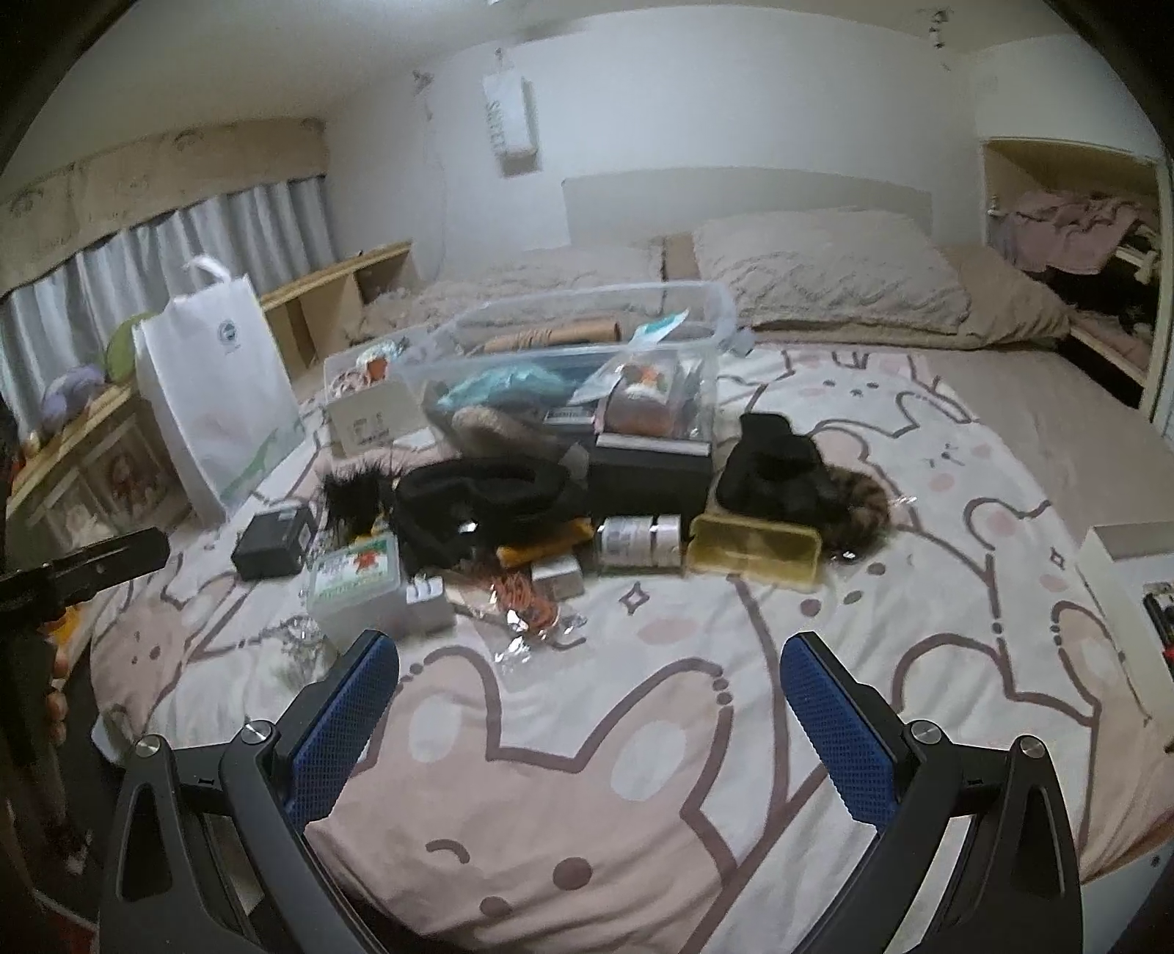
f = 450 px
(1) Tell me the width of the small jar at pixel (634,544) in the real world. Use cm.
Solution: Roughly 5.2 centimeters.
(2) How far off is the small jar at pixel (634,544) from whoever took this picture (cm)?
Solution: 41.1 centimeters, roughly.
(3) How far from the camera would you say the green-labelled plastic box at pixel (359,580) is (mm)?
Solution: About 374 millimeters from the camera.
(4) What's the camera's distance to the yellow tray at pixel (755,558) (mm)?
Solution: Roughly 409 millimeters.
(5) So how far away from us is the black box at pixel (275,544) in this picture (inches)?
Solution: It's roughly 18.5 inches from the lens.
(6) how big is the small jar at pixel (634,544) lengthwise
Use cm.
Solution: About 8.1 centimeters, I think.
